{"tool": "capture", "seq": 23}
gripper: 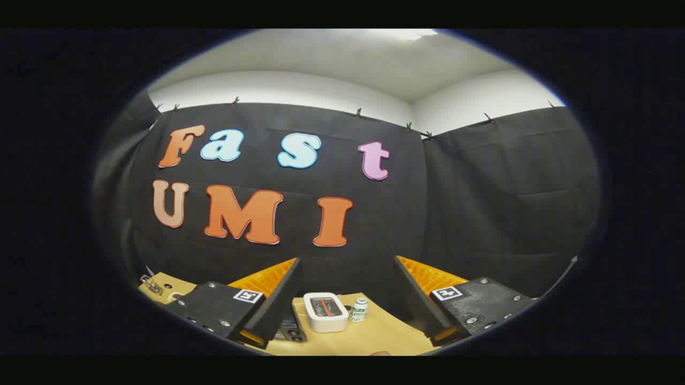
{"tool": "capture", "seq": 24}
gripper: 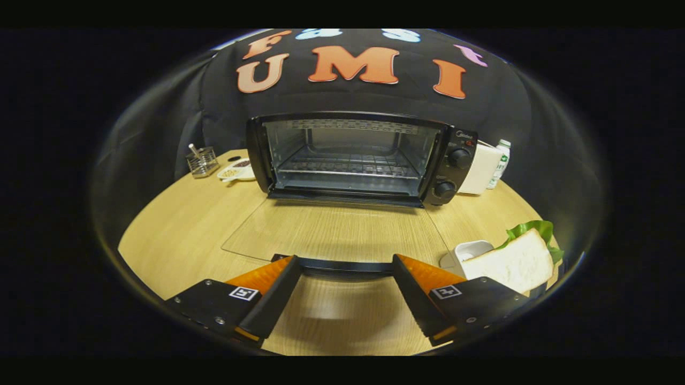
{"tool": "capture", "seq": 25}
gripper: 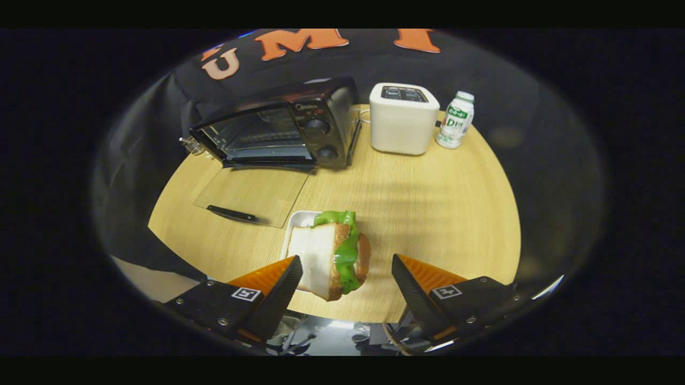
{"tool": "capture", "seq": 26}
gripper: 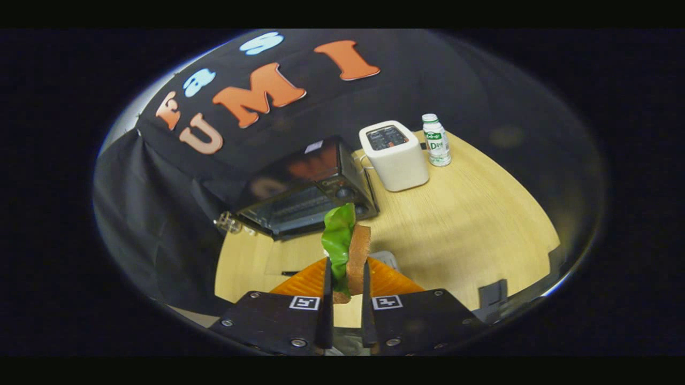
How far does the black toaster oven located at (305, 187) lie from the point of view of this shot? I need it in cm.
Looks like 31.8 cm.
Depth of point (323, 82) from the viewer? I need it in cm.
51.0 cm or so.
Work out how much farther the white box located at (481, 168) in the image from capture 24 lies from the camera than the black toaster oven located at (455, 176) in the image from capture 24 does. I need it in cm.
5.7 cm more distance.
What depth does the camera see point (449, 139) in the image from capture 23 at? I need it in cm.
Its depth is about 92.5 cm.
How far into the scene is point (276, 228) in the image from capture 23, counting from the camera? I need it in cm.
About 72.1 cm.
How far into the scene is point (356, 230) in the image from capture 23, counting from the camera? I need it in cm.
About 84.4 cm from the camera.
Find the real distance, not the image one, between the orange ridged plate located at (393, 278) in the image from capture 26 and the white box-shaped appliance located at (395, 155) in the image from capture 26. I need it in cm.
30.3 cm
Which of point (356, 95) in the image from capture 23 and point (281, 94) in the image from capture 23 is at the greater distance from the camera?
The farther one is point (356, 95) in the image from capture 23.
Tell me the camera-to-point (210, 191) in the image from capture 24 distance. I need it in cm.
Roughly 38.1 cm from the viewpoint.
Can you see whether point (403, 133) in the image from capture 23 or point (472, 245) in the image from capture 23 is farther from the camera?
Point (403, 133) in the image from capture 23 is further.
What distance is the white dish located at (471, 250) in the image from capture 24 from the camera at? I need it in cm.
I'd estimate 20.2 cm.
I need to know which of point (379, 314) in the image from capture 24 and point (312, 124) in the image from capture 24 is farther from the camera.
point (312, 124) in the image from capture 24
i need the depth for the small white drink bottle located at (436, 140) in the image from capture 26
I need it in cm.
Around 38.7 cm.
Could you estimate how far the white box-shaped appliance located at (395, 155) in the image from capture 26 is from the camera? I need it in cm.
Estimated at 34.7 cm.
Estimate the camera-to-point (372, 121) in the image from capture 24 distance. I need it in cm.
Depth: 22.4 cm.
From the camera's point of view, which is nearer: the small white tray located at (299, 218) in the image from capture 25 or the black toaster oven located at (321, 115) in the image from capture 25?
That's the black toaster oven.
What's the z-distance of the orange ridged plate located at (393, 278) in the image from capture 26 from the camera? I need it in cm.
10.4 cm.
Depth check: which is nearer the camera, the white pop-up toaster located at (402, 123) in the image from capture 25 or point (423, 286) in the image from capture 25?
I'd say point (423, 286) in the image from capture 25.
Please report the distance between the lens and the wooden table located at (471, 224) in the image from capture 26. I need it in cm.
About 29.8 cm.
